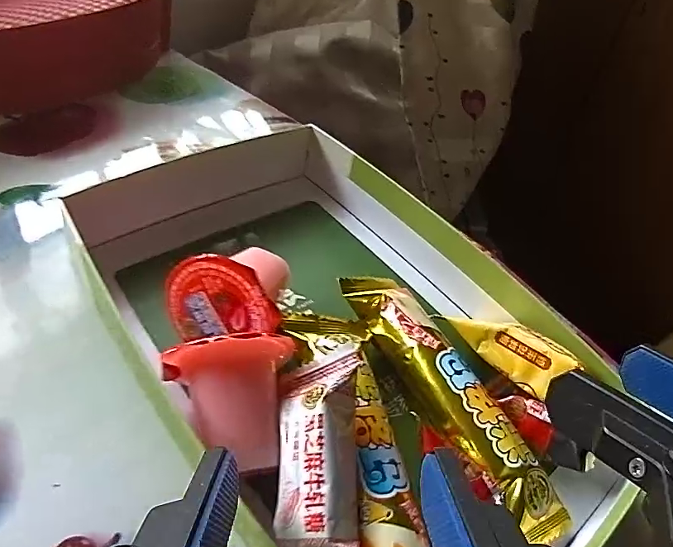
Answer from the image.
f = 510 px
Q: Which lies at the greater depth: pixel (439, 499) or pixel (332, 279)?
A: Pixel (332, 279)
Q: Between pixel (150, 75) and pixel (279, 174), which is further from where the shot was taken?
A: Pixel (150, 75)
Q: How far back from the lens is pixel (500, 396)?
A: 0.193 m
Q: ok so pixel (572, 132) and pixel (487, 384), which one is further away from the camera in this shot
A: Pixel (572, 132)
